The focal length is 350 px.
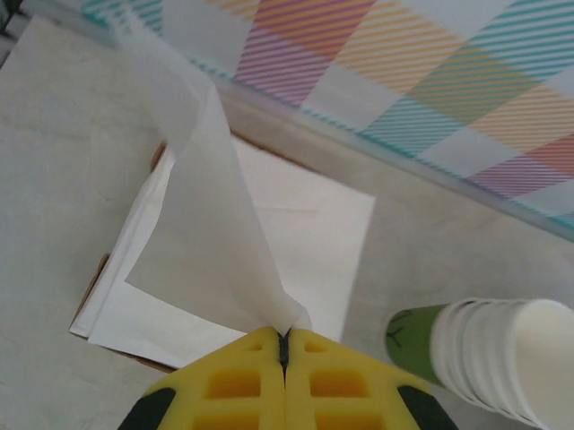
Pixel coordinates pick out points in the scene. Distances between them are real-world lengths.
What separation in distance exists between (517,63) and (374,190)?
0.620ft

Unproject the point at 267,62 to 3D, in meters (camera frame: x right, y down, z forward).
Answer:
(-0.015, -0.168, 0.383)

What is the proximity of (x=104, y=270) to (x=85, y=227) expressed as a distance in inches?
3.04

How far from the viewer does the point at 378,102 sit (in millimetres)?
400

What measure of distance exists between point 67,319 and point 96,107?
0.669 feet

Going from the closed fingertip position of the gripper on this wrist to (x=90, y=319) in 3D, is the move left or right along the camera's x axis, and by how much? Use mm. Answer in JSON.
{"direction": "left", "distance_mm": 140}

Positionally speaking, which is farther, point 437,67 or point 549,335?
point 437,67

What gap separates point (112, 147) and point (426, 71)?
31.7 centimetres

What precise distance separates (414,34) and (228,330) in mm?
299

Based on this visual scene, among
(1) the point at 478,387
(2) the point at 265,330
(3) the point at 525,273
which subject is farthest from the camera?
(3) the point at 525,273

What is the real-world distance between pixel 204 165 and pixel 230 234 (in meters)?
0.02

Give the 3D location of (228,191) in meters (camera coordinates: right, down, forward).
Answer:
(-0.014, -0.007, 0.092)

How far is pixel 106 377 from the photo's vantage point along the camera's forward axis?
0.30 m

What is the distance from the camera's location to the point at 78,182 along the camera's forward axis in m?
0.33

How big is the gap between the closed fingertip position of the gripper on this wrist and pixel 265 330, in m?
0.01

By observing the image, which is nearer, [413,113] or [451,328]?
[451,328]

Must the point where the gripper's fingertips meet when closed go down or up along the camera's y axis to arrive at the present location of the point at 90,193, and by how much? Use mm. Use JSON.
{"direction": "up", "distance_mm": 57}

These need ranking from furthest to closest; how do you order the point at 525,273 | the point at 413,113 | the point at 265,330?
the point at 525,273 → the point at 413,113 → the point at 265,330

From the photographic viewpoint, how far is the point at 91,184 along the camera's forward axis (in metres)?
0.33

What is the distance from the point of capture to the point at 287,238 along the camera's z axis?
317mm

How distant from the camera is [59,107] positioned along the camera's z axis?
1.106 feet

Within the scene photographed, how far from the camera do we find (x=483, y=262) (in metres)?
0.47

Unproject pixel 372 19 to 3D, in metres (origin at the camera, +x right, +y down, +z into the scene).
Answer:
(0.079, -0.171, 0.304)

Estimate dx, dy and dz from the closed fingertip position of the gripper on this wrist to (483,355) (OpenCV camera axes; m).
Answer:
(0.145, 0.065, 0.158)

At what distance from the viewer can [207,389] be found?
0.219 ft

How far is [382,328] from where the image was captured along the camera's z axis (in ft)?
1.30
